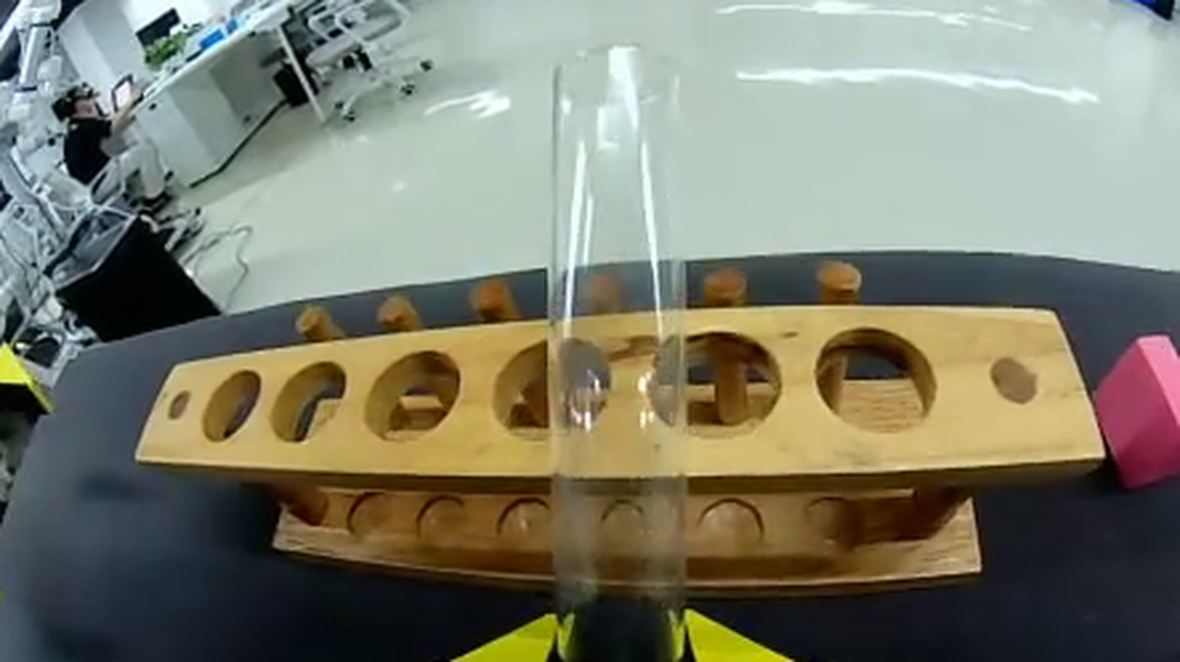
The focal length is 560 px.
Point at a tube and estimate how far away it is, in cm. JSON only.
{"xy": [615, 272], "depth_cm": 8.7}
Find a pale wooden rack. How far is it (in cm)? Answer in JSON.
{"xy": [402, 453], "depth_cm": 10.1}
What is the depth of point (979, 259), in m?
0.210
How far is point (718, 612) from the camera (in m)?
0.152
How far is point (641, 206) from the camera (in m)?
0.087
